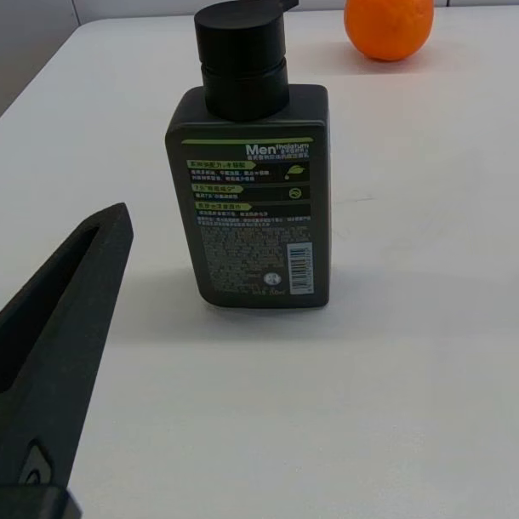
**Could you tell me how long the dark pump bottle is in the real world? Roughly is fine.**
0.14m

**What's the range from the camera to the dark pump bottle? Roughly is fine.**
0.21m

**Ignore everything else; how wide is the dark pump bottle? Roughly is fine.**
0.06m

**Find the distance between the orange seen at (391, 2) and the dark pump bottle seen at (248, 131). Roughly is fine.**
0.28m

